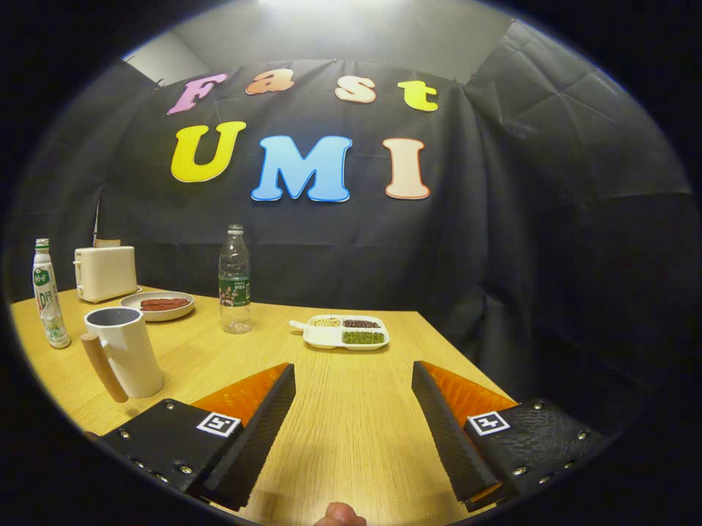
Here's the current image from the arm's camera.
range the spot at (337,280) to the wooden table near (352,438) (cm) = 65.8
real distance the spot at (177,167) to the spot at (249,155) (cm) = 34.4
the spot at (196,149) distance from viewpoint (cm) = 73.7
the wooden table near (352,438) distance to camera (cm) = 15.8
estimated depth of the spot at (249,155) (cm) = 77.2
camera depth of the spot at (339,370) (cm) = 30.3
